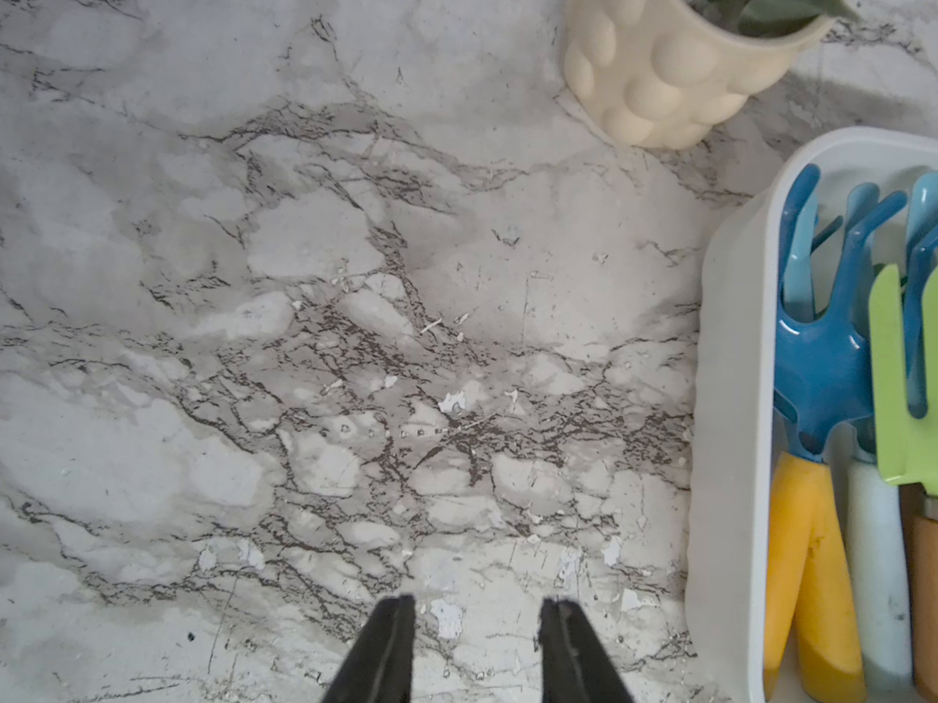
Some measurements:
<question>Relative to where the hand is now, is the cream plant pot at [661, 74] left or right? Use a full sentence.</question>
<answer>With respect to the fingers, the cream plant pot at [661, 74] is located on the right.</answer>
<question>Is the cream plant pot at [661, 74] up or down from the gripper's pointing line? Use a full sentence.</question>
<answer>In the gripper's frame, the vertical direction toward the cream plant pot at [661, 74] is up.</answer>
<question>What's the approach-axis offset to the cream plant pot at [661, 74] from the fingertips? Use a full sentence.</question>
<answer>For the fingertips to be even with the cream plant pot at [661, 74], the arm must advance 6.4 in.</answer>
